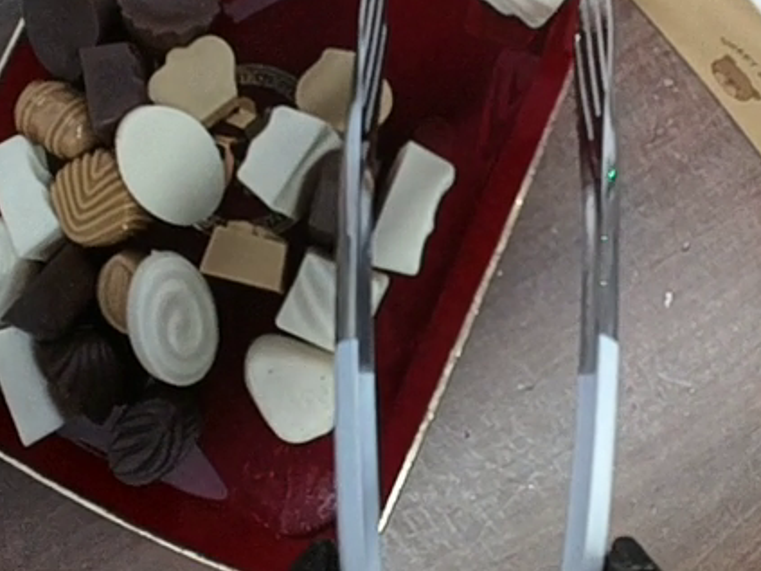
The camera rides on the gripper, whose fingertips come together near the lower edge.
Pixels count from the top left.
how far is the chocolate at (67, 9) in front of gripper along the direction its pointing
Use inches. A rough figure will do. Roughly 4 in.
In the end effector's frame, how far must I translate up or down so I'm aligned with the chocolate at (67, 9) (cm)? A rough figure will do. The TCP, moving up or down in the gripper frame to center on the chocolate at (67, 9), needs to go 9 cm up.
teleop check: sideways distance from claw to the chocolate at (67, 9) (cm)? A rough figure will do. For the chocolate at (67, 9): 12 cm to the left.
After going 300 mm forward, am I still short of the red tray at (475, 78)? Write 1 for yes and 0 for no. 0
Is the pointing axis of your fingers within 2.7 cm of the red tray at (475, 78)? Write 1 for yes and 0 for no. 0
